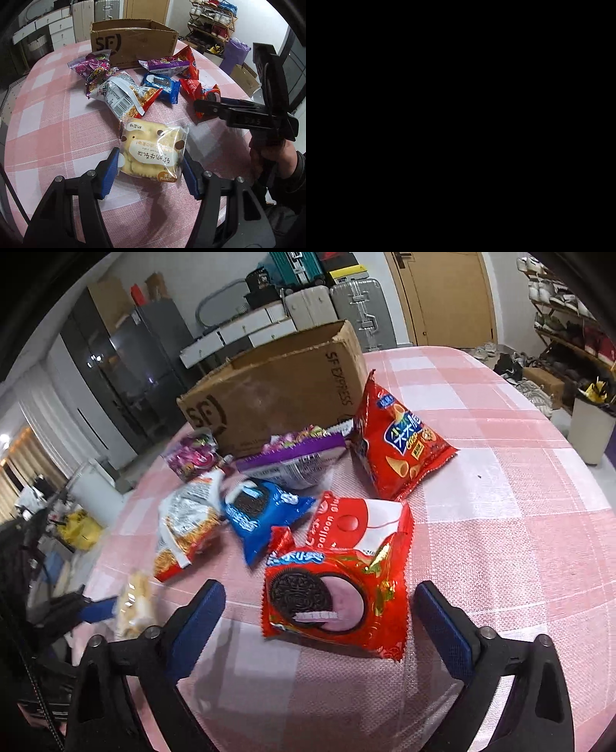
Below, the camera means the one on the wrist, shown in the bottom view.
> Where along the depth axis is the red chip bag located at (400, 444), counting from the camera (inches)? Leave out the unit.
6.5
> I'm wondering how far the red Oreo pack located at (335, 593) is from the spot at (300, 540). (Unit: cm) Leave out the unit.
8.5
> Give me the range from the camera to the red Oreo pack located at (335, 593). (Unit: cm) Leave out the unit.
10.6
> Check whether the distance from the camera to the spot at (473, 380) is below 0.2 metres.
no
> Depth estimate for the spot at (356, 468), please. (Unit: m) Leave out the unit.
0.221
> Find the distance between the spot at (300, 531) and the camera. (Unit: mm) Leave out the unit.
192
